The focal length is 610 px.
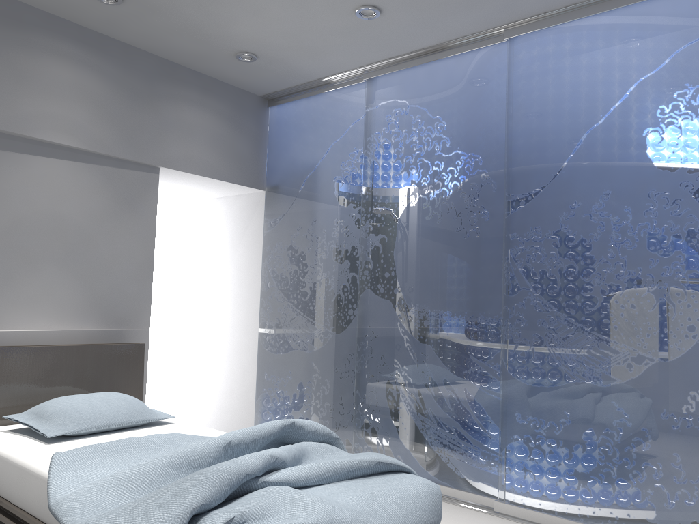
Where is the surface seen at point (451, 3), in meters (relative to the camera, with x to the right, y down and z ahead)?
(0.55, -1.39, 3.26)

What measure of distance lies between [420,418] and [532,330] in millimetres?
920

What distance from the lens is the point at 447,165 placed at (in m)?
3.72

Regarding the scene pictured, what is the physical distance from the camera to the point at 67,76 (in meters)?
3.62

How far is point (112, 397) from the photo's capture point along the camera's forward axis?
3217 mm

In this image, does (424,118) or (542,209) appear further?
(424,118)

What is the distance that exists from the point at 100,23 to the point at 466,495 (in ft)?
11.6

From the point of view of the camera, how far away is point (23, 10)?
343 centimetres

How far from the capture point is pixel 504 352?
3351mm

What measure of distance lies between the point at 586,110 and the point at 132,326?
3034 mm

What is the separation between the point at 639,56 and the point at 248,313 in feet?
10.7

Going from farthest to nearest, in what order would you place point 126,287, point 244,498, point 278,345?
1. point 278,345
2. point 126,287
3. point 244,498

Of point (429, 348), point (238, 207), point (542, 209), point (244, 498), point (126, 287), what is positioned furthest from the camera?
point (238, 207)

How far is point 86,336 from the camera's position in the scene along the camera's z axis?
3681 mm

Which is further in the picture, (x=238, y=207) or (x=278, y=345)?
(x=238, y=207)

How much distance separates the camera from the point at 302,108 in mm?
4632

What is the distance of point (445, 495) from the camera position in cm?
354

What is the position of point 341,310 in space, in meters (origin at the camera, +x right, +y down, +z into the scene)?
(-0.05, 0.34, 4.22)

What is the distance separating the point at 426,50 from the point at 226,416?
3.22 metres

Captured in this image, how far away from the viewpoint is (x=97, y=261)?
3.79 meters

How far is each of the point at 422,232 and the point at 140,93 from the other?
2073mm

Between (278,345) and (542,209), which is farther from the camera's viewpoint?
(278,345)

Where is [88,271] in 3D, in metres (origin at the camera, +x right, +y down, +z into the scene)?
(-1.62, 0.06, 3.75)
